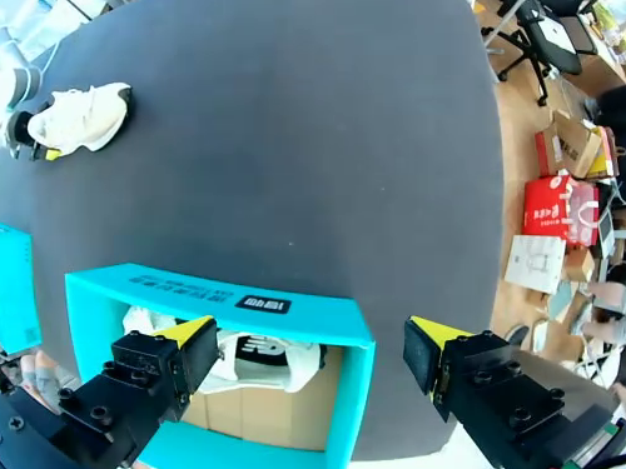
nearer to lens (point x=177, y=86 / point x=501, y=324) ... point x=177, y=86
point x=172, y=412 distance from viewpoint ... 6.2 centimeters
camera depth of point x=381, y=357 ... 35.0 centimeters
